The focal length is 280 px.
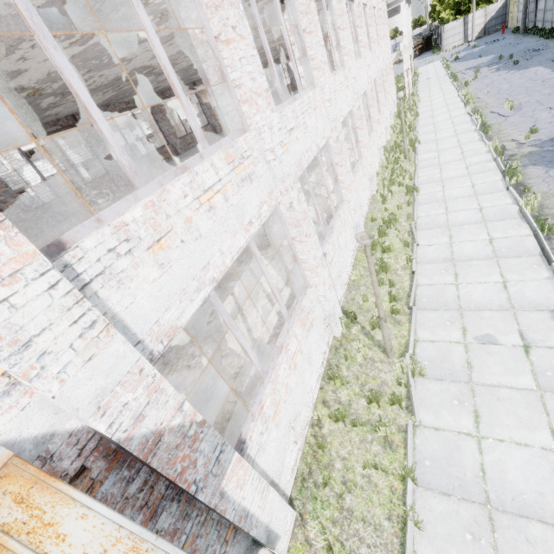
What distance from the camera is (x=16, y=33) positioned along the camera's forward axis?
435 centimetres

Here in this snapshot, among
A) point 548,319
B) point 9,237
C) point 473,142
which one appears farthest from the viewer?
point 473,142

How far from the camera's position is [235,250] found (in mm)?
4066

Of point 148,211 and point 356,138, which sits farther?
point 356,138

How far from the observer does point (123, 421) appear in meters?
2.31

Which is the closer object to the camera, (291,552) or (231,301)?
(291,552)

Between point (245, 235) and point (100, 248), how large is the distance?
2181 millimetres

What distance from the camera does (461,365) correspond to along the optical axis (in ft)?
18.9

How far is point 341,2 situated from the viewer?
32.2 ft

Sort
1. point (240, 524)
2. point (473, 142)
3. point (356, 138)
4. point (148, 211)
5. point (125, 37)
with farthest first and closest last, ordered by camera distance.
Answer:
1. point (473, 142)
2. point (356, 138)
3. point (125, 37)
4. point (240, 524)
5. point (148, 211)

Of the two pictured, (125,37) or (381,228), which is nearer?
(125,37)

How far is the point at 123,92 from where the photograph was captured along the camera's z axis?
1167cm

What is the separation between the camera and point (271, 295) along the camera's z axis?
804cm

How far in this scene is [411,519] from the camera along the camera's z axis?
4.13m

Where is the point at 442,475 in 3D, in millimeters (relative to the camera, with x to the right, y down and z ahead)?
(2695, 3230, 4504)

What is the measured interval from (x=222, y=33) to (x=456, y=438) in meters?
7.51

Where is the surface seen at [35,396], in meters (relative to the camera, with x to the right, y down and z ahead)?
(-1.72, 0.85, 1.98)

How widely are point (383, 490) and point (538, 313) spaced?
16.4ft

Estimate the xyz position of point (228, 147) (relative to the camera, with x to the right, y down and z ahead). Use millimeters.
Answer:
(-704, -1896, 4059)

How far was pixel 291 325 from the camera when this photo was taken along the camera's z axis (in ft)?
18.8

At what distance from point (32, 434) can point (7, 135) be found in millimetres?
12626

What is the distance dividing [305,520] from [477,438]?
323cm

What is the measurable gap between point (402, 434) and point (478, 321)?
128 inches
